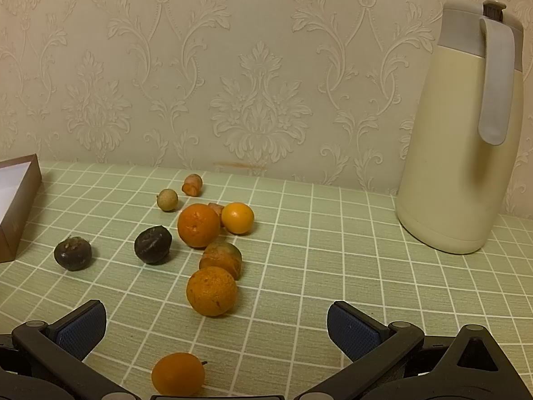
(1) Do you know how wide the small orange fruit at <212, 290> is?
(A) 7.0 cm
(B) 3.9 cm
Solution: B
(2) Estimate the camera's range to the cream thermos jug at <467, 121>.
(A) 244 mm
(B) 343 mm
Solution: A
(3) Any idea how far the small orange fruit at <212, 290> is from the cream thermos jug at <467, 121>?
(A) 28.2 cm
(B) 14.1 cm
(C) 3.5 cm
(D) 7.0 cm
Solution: A
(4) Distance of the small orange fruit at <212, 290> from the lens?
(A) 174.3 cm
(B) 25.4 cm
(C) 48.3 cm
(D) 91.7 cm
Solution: B
